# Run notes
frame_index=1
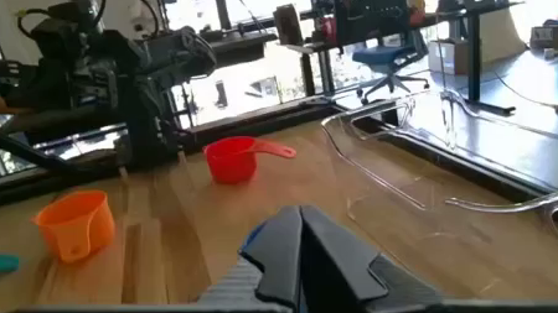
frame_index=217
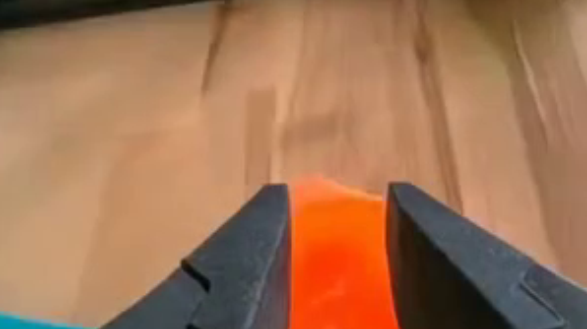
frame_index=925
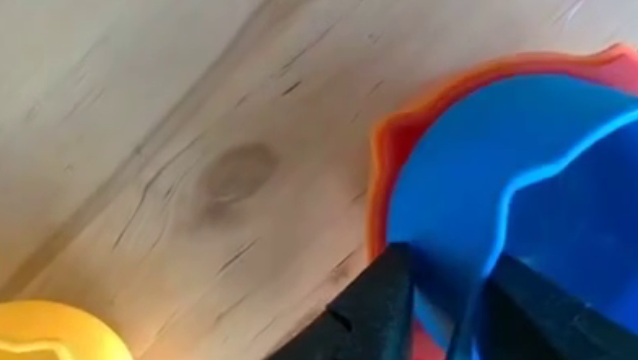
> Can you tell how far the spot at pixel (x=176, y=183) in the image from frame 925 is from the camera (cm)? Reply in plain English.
The distance between the lens and the spot at pixel (x=176, y=183) in the image from frame 925 is 18.5 centimetres.
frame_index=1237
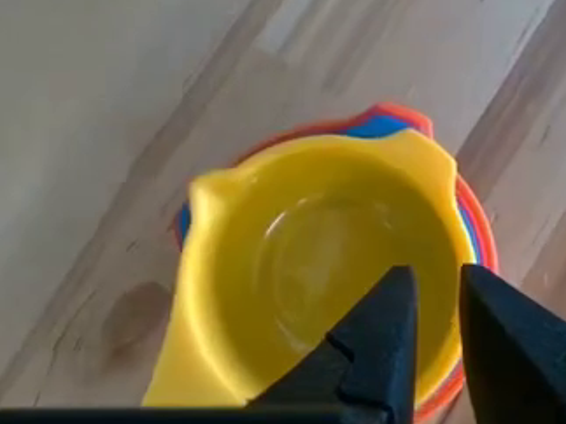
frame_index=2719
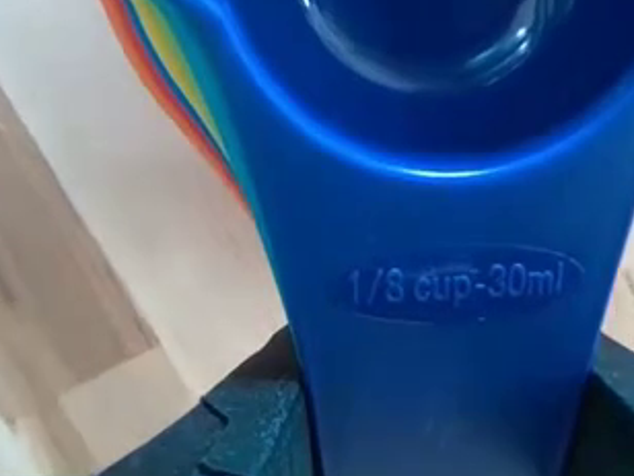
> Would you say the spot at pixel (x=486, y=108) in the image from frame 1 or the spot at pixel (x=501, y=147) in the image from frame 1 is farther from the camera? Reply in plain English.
Of the spot at pixel (x=486, y=108) in the image from frame 1 and the spot at pixel (x=501, y=147) in the image from frame 1, the more remote from the camera is the spot at pixel (x=486, y=108) in the image from frame 1.
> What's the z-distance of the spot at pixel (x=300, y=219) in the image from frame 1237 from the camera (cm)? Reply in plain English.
Relative to the camera, the spot at pixel (x=300, y=219) in the image from frame 1237 sits at a depth of 17.6 centimetres.
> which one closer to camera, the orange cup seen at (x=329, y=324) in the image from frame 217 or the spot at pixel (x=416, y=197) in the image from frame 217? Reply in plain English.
From the camera's viewpoint, the closer of the orange cup seen at (x=329, y=324) in the image from frame 217 and the spot at pixel (x=416, y=197) in the image from frame 217 is the spot at pixel (x=416, y=197) in the image from frame 217.
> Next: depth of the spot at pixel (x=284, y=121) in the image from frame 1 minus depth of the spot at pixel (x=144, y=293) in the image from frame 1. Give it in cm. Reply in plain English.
The additional distance from the camera to the spot at pixel (x=284, y=121) in the image from frame 1, beyond the spot at pixel (x=144, y=293) in the image from frame 1, is 41.5 centimetres.
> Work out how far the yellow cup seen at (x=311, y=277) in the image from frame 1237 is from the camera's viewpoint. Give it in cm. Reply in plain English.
The distance between the lens and the yellow cup seen at (x=311, y=277) in the image from frame 1237 is 17.9 centimetres.
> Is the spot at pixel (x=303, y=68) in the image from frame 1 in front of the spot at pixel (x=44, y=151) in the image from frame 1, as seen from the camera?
Nope
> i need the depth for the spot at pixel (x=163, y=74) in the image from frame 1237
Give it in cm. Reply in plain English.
From where the picture was taken, the spot at pixel (x=163, y=74) in the image from frame 1237 is about 22.6 centimetres away.
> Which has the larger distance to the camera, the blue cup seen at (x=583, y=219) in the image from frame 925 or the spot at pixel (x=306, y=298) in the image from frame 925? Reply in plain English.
Of the blue cup seen at (x=583, y=219) in the image from frame 925 and the spot at pixel (x=306, y=298) in the image from frame 925, the one farther from the camera is the spot at pixel (x=306, y=298) in the image from frame 925.
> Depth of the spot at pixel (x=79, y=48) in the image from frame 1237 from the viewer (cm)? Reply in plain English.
The z-distance from the camera to the spot at pixel (x=79, y=48) in the image from frame 1237 is 23.4 centimetres.
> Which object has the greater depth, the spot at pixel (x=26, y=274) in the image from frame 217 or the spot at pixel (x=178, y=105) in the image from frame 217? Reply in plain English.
Of the spot at pixel (x=26, y=274) in the image from frame 217 and the spot at pixel (x=178, y=105) in the image from frame 217, the one with the larger depth is the spot at pixel (x=178, y=105) in the image from frame 217.
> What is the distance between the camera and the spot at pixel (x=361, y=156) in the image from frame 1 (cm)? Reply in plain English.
The range from the camera to the spot at pixel (x=361, y=156) in the image from frame 1 is 61.3 centimetres.
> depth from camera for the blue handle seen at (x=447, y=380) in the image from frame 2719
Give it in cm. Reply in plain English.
The picture puts the blue handle seen at (x=447, y=380) in the image from frame 2719 at a depth of 8.1 centimetres.
